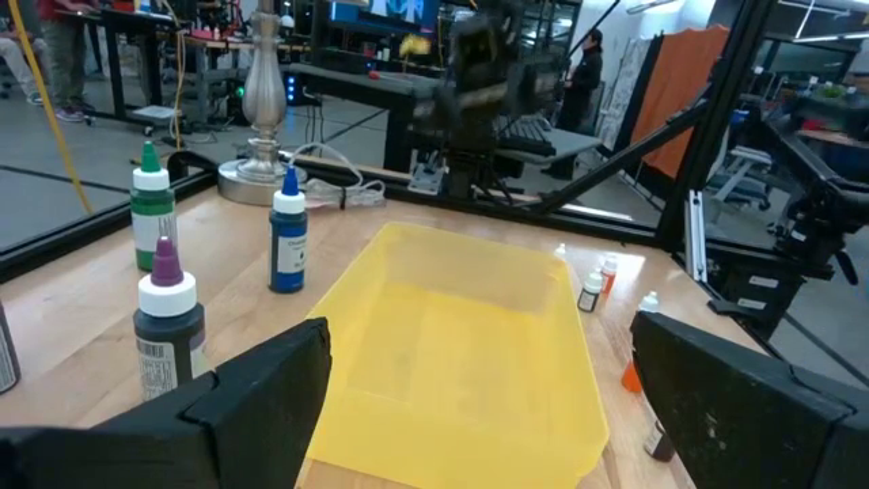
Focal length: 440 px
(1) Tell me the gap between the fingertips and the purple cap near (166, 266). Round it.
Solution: 19 cm
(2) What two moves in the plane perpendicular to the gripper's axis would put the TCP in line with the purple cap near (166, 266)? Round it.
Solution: left by 15 cm, then down by 3 cm
